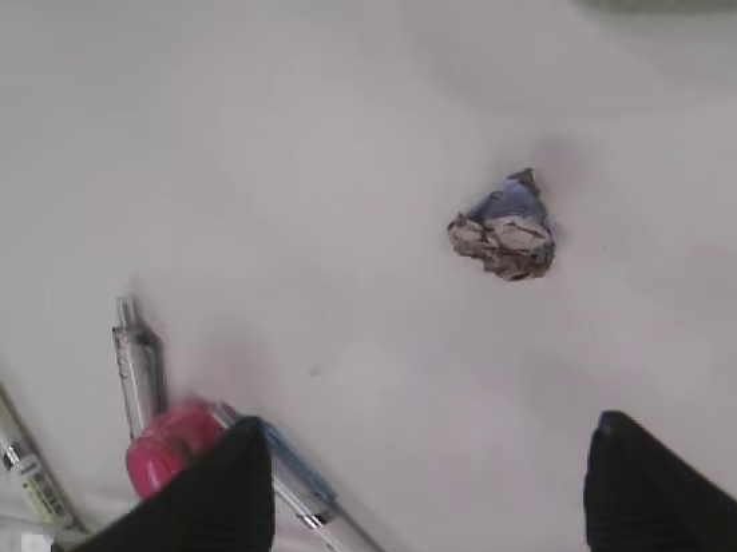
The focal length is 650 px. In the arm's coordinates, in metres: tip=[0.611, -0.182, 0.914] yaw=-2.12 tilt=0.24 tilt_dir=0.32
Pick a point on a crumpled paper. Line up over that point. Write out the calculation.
Crumpled paper: pixel (504, 231)
Going straight down, the gripper lands at: (481, 276)
Gap right in the image ≈ 0.009 m
Gap up in the image ≈ 0.020 m
Image right, in the arm's axes = (cos(yaw), sin(yaw)) = (cos(-2.12), sin(-2.12)) = (-0.522, -0.853)
Image up, in the arm's axes = (-sin(yaw), cos(yaw)) = (0.853, -0.522)
Move = gap right × image right + gap up × image up = 0.009 × (-0.522, -0.853) + 0.020 × (0.853, -0.522) = (0.012, -0.018) m
Target = tip + move = (0.611, -0.182) + (0.012, -0.018) = (0.623, -0.200) m
Distance to move = √(0.012² + (-0.018)²) = 0.022 m
Lined up before the move (within 0.02 m)? 0.022 ≥ 0.02, so no
